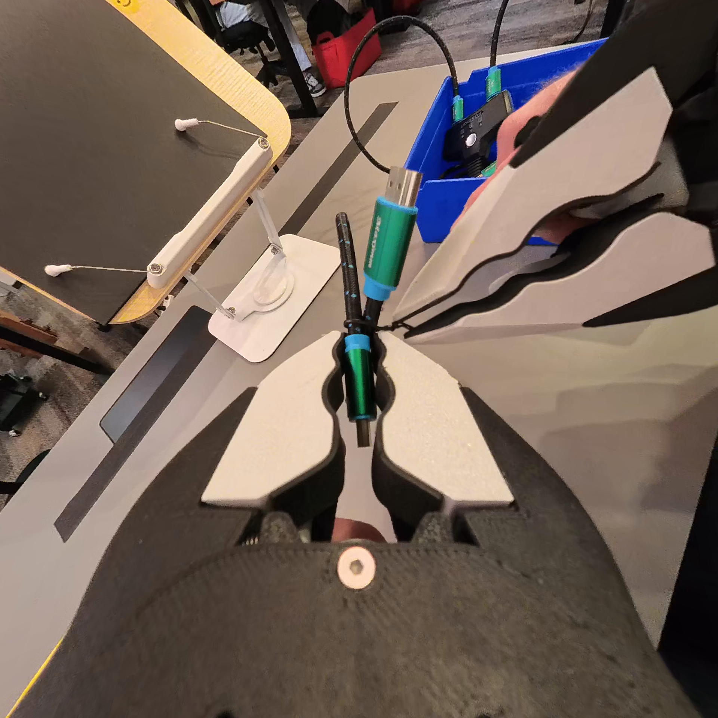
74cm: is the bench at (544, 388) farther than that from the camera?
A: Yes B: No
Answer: B
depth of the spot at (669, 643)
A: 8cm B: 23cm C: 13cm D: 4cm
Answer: B
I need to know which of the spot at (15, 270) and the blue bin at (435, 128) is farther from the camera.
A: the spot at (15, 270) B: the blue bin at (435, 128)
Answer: B
